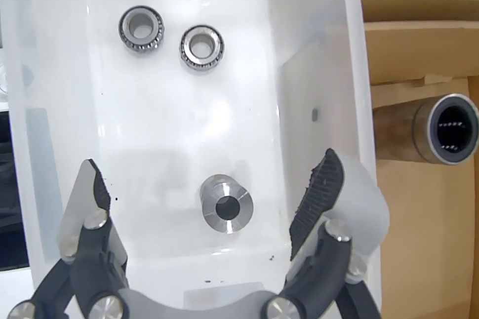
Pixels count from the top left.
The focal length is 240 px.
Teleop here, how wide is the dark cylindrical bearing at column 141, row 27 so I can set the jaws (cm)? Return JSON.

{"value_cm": 3.7}

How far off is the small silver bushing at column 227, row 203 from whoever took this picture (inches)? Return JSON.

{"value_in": 6.7}

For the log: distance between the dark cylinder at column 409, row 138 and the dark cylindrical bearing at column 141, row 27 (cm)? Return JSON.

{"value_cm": 23.2}

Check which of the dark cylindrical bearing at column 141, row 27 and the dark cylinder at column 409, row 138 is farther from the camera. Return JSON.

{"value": "dark cylindrical bearing"}

